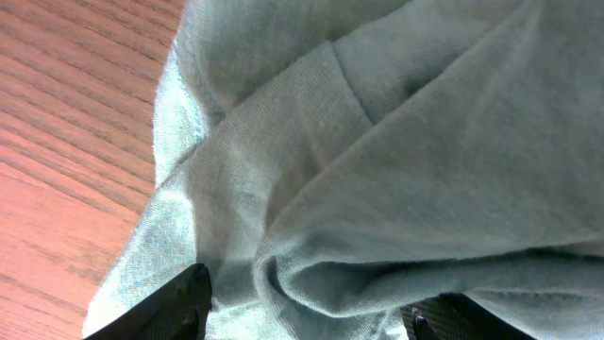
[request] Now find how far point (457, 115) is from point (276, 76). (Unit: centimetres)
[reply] 4.2 cm
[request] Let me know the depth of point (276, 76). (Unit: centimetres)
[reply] The depth is 7.3 cm.
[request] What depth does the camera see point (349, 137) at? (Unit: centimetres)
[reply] The depth is 7.3 cm.
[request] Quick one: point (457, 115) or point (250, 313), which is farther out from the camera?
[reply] Farther: point (250, 313)
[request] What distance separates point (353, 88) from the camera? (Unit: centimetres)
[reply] Estimated at 7.0 cm.
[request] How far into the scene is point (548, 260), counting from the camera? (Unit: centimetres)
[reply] Point (548, 260) sits about 7.9 cm away.
